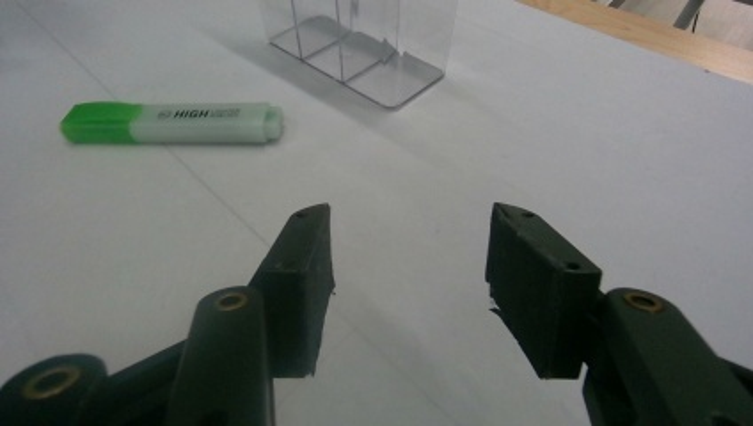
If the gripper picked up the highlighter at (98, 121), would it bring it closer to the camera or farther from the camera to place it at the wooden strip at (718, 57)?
farther
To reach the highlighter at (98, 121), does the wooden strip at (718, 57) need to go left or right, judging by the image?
left
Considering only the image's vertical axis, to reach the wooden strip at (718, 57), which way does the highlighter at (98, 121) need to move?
up
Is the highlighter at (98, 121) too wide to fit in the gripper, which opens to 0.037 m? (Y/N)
N
